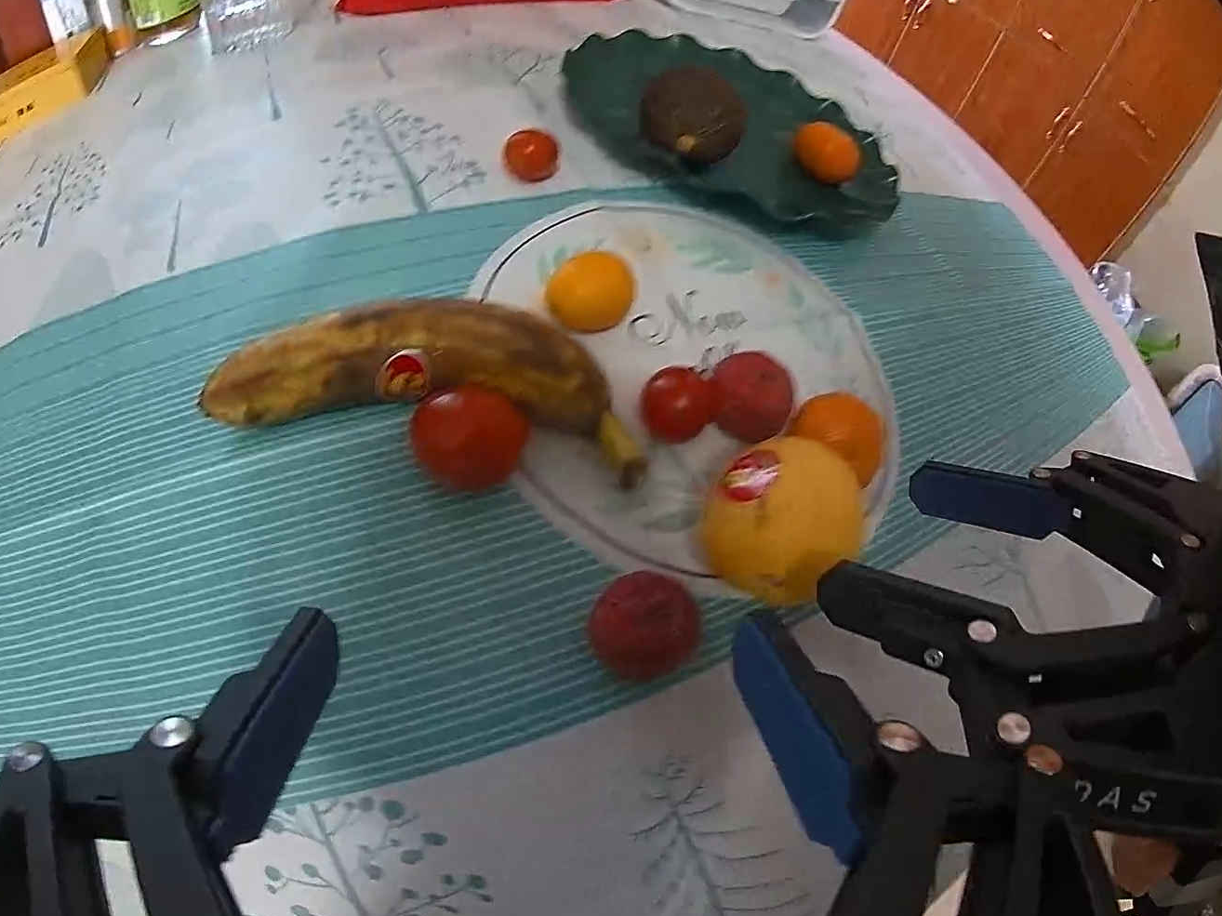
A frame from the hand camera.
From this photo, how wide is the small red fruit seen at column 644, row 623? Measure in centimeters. Maybe 3.3 centimeters.
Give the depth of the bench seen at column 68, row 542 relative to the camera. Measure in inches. I'd estimate 6.4 inches.
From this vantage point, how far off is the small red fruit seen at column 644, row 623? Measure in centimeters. About 15.2 centimeters.
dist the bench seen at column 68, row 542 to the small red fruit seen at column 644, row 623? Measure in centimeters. Straight line: 20.6 centimeters.
